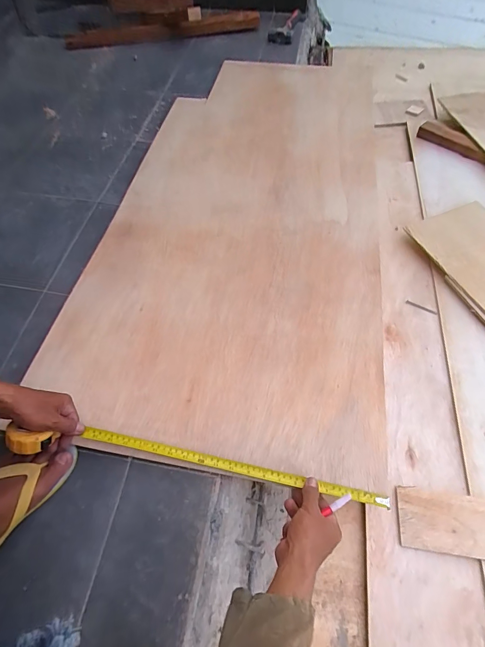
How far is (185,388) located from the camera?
2.020ft

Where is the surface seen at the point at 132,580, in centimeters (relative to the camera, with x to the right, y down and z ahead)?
(-15.9, 37.1, 48.6)

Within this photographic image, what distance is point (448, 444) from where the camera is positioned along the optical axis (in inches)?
26.53

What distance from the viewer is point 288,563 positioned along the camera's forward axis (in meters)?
0.413

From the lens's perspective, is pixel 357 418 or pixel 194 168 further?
pixel 194 168

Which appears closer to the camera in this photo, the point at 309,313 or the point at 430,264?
the point at 309,313

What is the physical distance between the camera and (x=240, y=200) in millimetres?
887

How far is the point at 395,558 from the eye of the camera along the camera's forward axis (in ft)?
1.921

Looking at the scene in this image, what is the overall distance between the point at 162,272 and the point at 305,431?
17.74 inches

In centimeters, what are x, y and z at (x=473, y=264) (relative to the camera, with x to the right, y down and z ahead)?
(60.5, -15.3, 88.1)

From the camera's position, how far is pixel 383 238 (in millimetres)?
965

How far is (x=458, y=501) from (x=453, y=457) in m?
0.082

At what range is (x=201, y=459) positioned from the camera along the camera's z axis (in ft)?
1.778

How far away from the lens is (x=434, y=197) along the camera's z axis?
3.449ft

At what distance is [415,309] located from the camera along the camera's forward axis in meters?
0.849

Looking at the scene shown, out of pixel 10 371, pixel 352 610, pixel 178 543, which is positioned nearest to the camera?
pixel 178 543

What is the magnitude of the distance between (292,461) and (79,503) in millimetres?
347

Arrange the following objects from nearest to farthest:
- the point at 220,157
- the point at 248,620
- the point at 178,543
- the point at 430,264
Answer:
1. the point at 248,620
2. the point at 178,543
3. the point at 430,264
4. the point at 220,157

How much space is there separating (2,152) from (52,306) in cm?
62.7

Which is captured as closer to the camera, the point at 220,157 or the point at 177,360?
the point at 177,360

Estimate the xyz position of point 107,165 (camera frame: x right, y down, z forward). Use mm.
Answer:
(-396, -462, 984)

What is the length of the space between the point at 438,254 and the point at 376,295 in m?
0.322

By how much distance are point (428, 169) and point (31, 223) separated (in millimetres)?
1218
